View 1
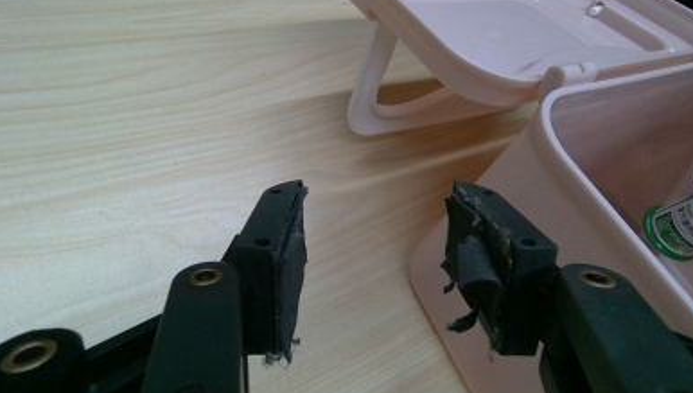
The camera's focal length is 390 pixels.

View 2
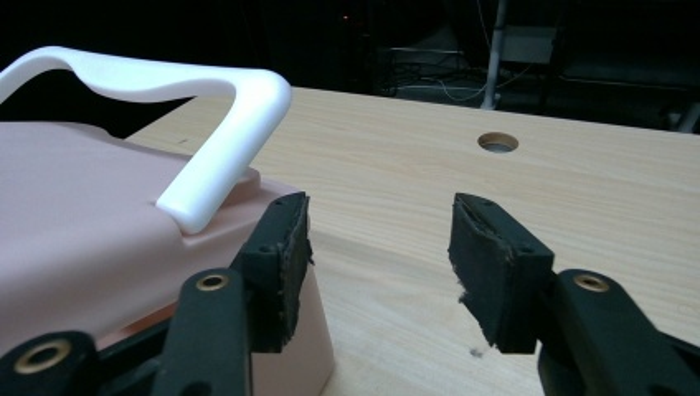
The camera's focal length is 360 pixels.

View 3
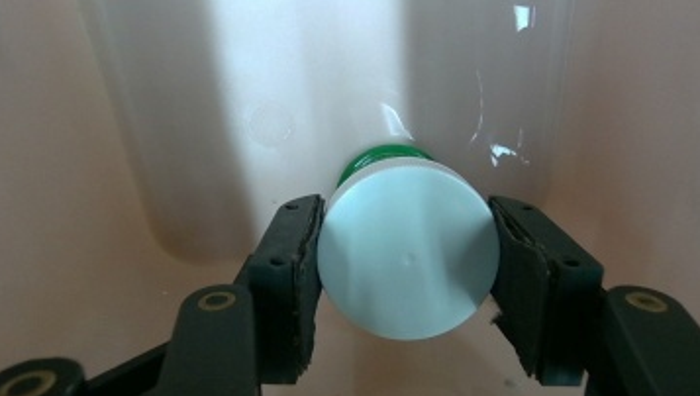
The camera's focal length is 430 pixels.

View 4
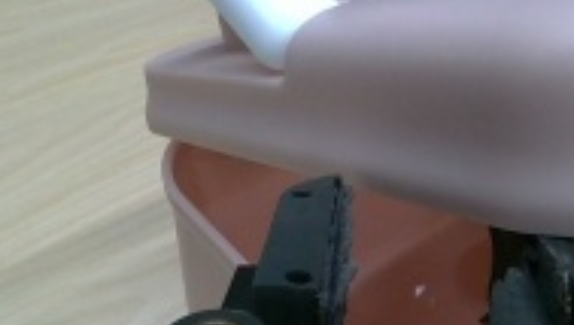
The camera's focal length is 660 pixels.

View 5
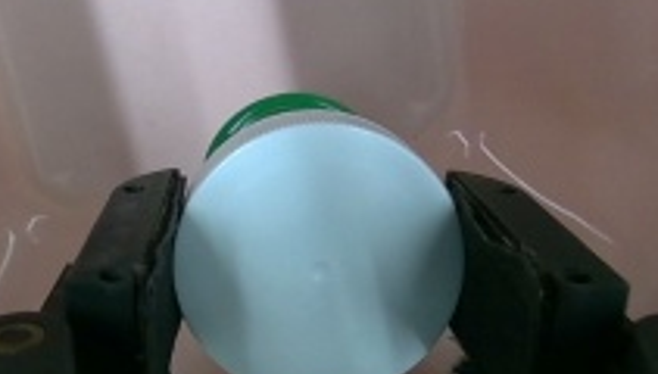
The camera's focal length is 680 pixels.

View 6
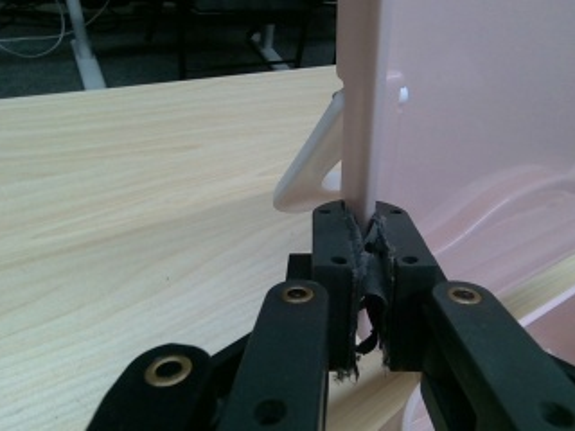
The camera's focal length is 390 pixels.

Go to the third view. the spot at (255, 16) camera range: 125mm
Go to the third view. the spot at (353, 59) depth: 131mm
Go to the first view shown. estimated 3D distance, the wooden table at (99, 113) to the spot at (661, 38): 350mm
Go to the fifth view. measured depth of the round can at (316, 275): 87mm
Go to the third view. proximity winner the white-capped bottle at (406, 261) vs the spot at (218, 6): the white-capped bottle at (406, 261)
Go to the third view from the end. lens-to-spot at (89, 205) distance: 352mm
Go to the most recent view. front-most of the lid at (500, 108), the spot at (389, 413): the lid at (500, 108)
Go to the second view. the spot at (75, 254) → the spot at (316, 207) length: 315mm
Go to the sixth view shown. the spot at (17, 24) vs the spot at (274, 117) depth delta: 1222mm
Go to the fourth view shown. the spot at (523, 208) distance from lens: 81mm
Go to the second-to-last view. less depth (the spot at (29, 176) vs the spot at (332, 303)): the spot at (332, 303)
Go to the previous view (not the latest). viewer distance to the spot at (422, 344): 93mm
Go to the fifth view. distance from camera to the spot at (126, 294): 69mm
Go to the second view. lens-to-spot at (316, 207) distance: 401mm
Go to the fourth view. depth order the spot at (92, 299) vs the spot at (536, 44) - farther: the spot at (92, 299)
